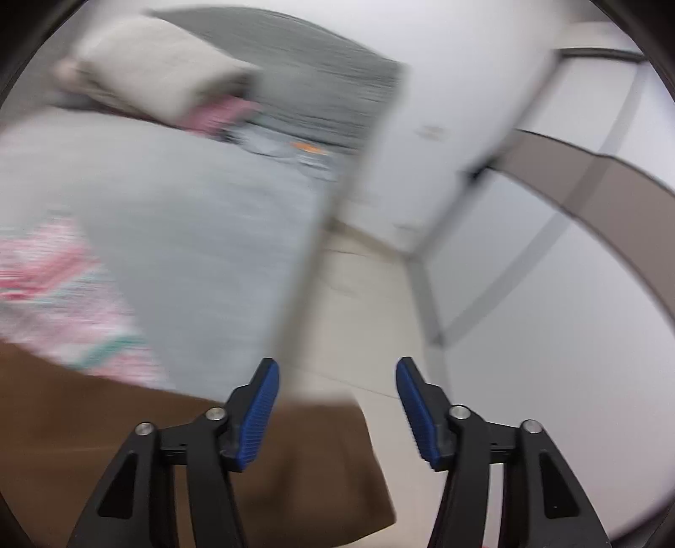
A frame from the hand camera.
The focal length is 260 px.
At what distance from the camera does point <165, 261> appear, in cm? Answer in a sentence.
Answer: Looking through the camera, point <165, 261> is about 31.3 cm away.
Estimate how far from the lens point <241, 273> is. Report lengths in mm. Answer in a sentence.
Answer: The distance from the camera to point <241, 273> is 373 mm.
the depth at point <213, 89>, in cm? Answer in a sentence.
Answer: The distance between the lens and point <213, 89> is 69.3 cm.
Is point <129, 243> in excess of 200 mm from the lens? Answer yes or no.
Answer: yes
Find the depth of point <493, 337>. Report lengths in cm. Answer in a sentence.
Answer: In this image, the depth of point <493, 337> is roughly 86.0 cm.
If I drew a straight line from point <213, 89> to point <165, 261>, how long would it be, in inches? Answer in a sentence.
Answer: A straight line from point <213, 89> to point <165, 261> would be 34.5 in long.
